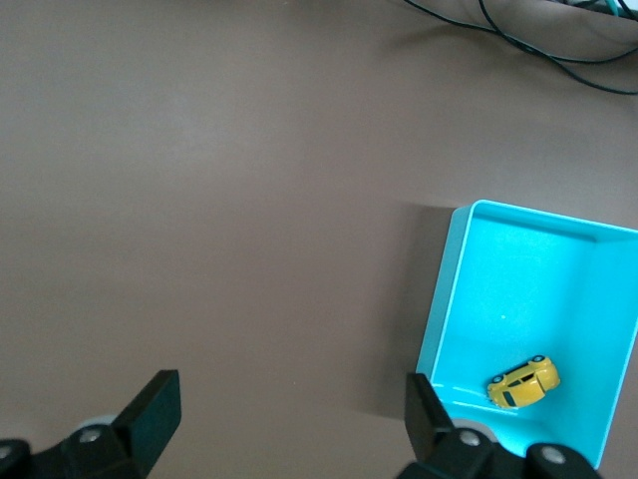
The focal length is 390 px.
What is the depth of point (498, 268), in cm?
58.3
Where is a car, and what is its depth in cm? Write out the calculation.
Location: (522, 383)
Edge pixels: (492, 402), (555, 369)
Size in the image = sqrt((555 - 492)**2 + (402 - 369)**2) = 71 px
True size ~ 10.4 cm
Depth = focal length * true size / size in the image = 390 * 10.4 / 71 = 57.1 cm
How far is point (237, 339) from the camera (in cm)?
60.3
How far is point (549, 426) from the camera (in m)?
0.589
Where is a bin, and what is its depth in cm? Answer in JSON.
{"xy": [445, 299], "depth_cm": 51.3}
